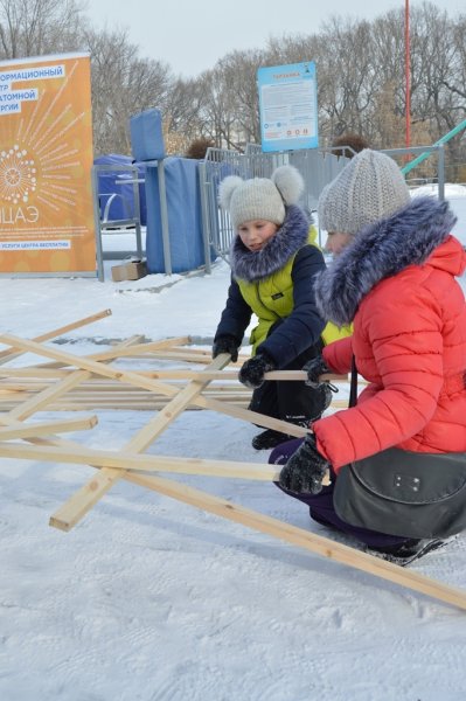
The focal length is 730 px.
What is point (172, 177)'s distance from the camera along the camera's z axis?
7.85 metres

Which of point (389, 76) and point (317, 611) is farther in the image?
point (389, 76)

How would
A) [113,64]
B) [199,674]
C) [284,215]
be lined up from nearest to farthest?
1. [199,674]
2. [284,215]
3. [113,64]

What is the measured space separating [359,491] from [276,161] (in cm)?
883

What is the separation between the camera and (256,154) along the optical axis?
31.9 ft

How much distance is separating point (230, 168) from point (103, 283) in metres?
2.70

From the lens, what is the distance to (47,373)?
9.99 ft

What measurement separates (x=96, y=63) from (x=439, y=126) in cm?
1948

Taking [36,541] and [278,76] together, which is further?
[278,76]

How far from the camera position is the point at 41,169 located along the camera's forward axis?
808 centimetres

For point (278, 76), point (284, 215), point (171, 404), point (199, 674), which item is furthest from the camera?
point (278, 76)

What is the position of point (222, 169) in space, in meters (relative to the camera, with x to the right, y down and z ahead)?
(-0.13, -2.30, 9.30)

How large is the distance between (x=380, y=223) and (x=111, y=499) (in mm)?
1357

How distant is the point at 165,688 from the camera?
4.99ft

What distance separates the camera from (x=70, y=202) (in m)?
8.05

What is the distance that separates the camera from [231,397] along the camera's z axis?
329cm

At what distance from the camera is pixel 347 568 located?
201cm

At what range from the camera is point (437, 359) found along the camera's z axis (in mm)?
1643

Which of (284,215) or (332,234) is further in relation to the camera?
(284,215)

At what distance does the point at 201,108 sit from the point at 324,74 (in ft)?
24.6

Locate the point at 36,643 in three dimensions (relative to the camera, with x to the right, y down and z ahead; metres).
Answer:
(-0.46, 0.68, 1.70)

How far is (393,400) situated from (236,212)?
1493 millimetres

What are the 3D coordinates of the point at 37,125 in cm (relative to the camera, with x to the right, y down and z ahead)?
(-212, -245, 793)
